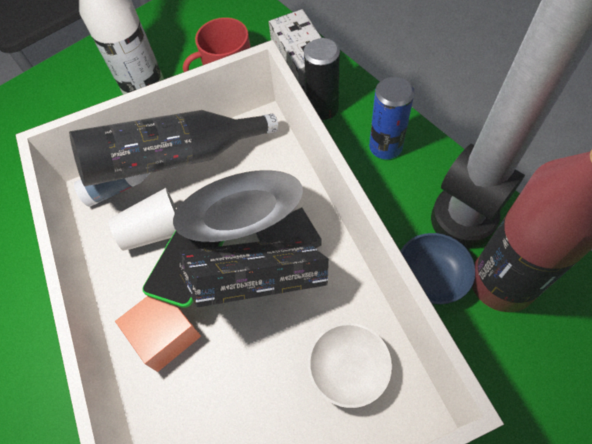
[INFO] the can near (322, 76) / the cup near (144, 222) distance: 33.5 centimetres.
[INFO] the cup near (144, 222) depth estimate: 69.3 centimetres.
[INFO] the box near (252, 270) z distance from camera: 58.4 centimetres.
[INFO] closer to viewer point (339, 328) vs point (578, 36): Point (578, 36).
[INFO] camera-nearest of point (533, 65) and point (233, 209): Point (533, 65).
